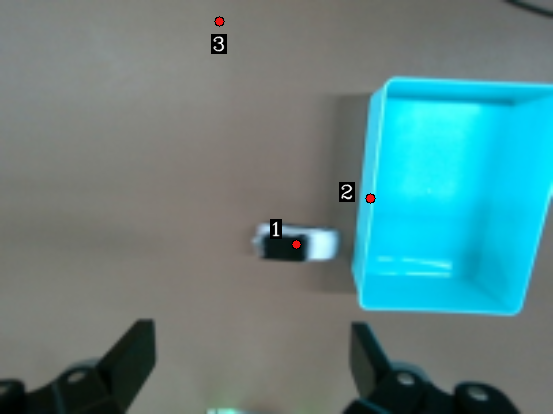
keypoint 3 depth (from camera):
484 mm
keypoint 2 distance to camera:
455 mm
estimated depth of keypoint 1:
513 mm
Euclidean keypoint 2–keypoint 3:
337 mm
